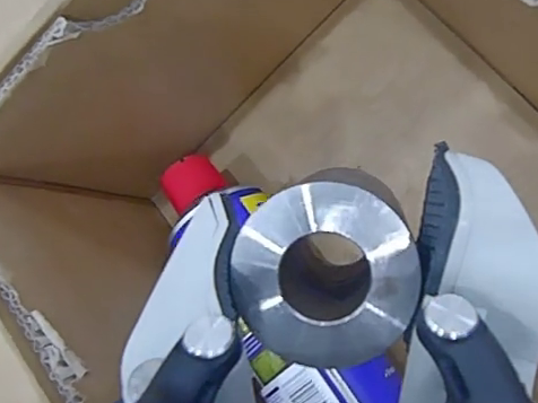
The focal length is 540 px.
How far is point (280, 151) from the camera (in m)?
0.35
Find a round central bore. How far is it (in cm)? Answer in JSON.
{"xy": [328, 283], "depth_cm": 10.8}
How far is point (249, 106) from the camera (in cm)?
35.5
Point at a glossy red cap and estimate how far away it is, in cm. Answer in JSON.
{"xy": [188, 181], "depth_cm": 30.8}
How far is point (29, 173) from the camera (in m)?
0.27
